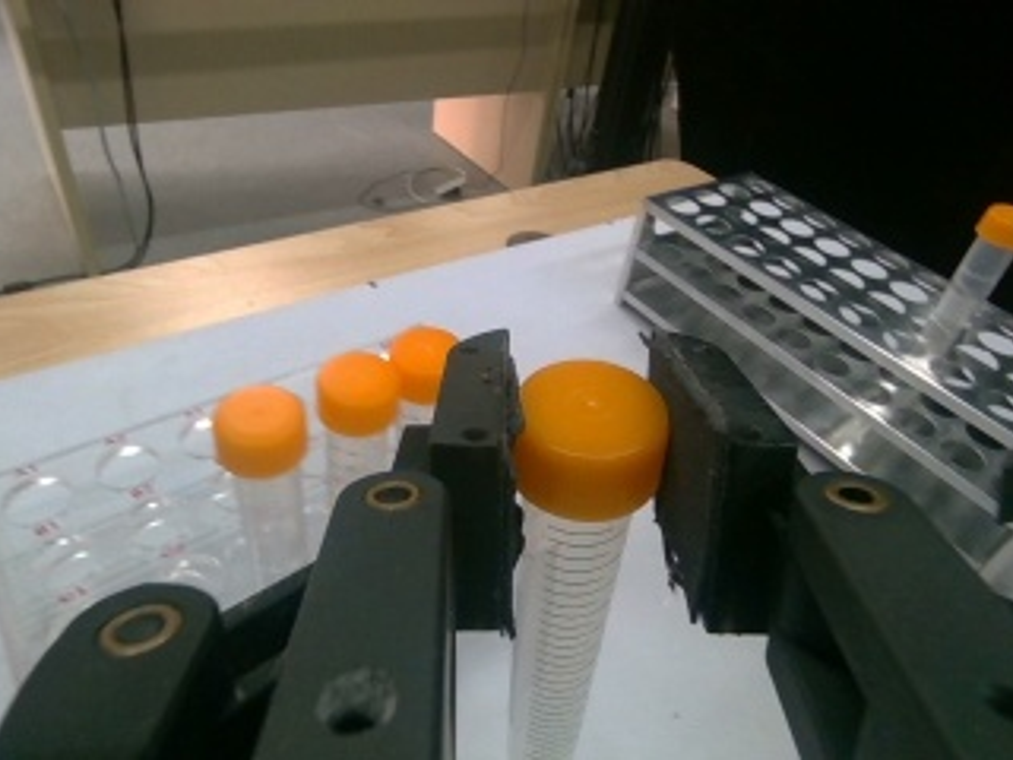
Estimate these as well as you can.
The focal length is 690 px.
how far is it the orange screw cap located at (1011, 226) to the smooth matt orange cap located at (359, 384)
Answer: about 11.3 inches
How wide must the gripper open to fit around the smooth matt orange cap located at (359, 384)?
Answer: about 0.8 inches
the depth at the orange-capped tube located at (590, 444)?
Answer: about 3.7 inches
Pick the farther one: the smooth matt orange cap located at (359, 384) or the orange screw cap located at (1011, 226).
Answer: the orange screw cap
